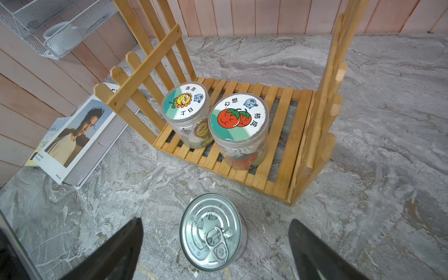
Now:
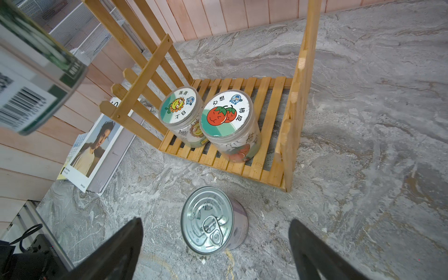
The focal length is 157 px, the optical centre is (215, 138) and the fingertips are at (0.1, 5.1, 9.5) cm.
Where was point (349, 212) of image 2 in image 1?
[352, 233]
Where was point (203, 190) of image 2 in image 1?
[207, 197]
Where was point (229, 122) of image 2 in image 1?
[242, 127]
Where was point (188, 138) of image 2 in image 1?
[190, 138]
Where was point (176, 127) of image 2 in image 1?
[180, 125]
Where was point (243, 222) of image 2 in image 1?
[245, 235]
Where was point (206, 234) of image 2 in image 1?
[209, 247]
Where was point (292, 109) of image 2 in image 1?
[328, 122]
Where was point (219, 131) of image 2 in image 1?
[232, 134]
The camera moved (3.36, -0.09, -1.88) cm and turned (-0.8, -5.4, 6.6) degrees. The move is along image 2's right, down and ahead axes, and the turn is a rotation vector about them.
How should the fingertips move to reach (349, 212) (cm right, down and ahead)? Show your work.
Match in image 1: (352, 233)
Lens distortion: small
Without the rotation = (352, 233) rotated by (0.8, 5.4, -6.6) degrees = (390, 220)
Disparity in x = 390 - 349 = 41 px
Pixels from centre = 390 - 215 = 175 px
Depth = (focal length × move right - pixels from centre × move ahead) / disparity = (157 × 3.36 - 175 × (-1.88)) / 41 = (527.52 - (-329)) / 41 = 856.52 / 41 = 20.9 cm
Right of the camera ≈ 18.1 cm
Down from the camera ≈ 9.3 cm
From the fingertips = (right, down, depth) - fingertips = (18.1, 9.3, 20.9) - (0.1, 5.1, 9.5) = (18.0, 4.2, 11.4) cm
Between the fingers? no
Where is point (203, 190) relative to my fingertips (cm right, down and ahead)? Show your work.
Match in image 1: (207, 197)
Lens distortion: small
Without the rotation = (207, 197) rotated by (0.8, 5.4, -6.6) degrees = (228, 194)
Disparity in x = 228 - 203 = 25 px
Pixels from centre = 228 - 215 = 13 px
Depth = (focal length × move right - pixels from centre × move ahead) / disparity = (157 × 3.36 - 13 × (-1.88)) / 25 = (527.52 - (-24.44)) / 25 = 551.96 / 25 = 22.1 cm
Right of the camera ≈ -1.6 cm
Down from the camera ≈ 6.9 cm
From the fingertips = (right, down, depth) - fingertips = (-1.6, 6.9, 22.1) - (0.1, 5.1, 9.5) = (-1.7, 1.8, 12.6) cm
Between the fingers? no
